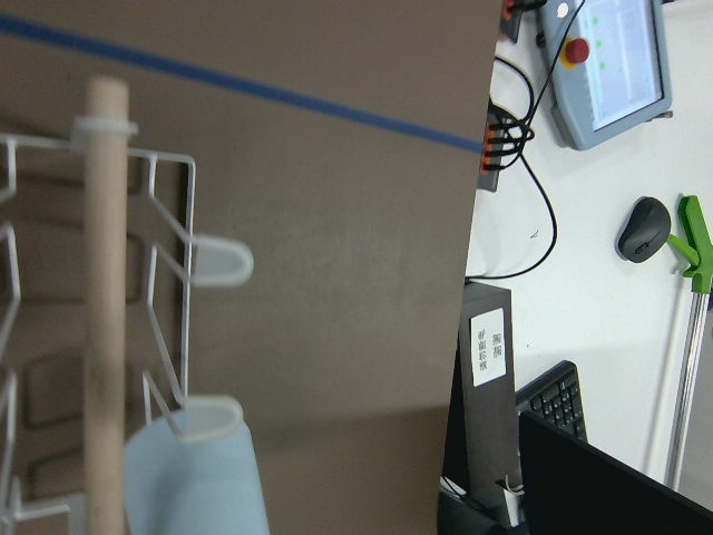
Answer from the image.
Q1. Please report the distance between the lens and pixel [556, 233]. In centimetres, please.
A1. 71.9cm

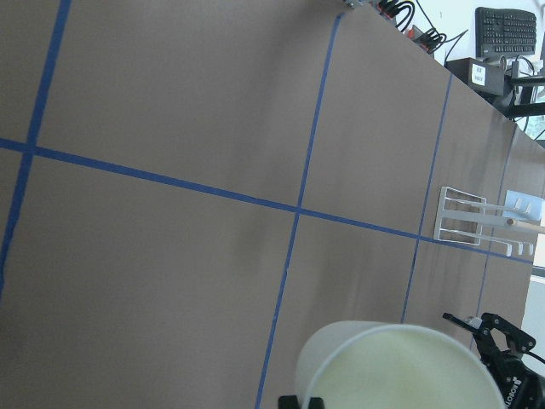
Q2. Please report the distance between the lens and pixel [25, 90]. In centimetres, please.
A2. 41.5cm

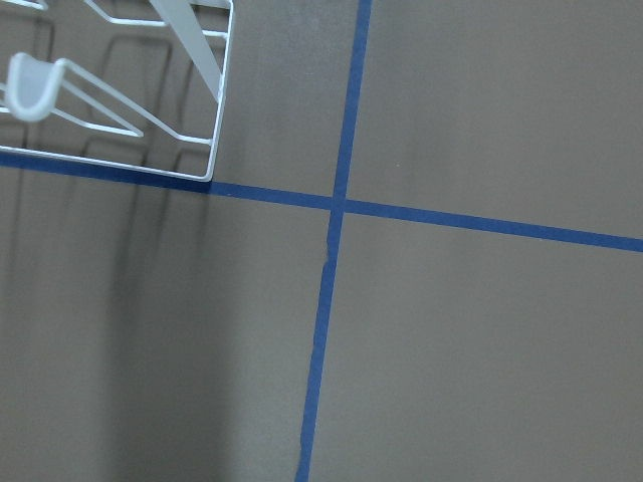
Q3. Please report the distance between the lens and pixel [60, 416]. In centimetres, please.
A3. 33.7cm

